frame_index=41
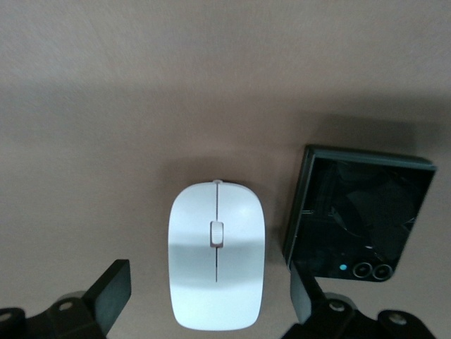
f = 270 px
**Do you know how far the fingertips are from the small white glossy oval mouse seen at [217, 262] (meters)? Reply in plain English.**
Straight-line range from the fingertips to the small white glossy oval mouse seen at [217, 262]: 0.014 metres.

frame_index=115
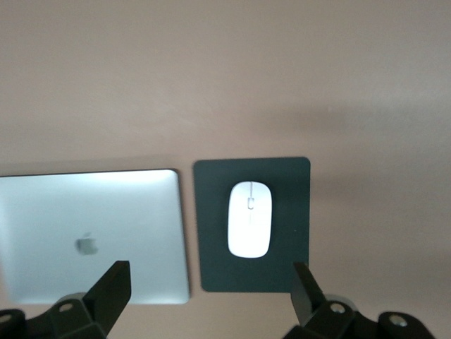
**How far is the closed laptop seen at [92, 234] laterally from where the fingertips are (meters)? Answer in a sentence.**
The left/right displacement of the closed laptop seen at [92, 234] relative to the tool tip is 0.191 metres to the left.

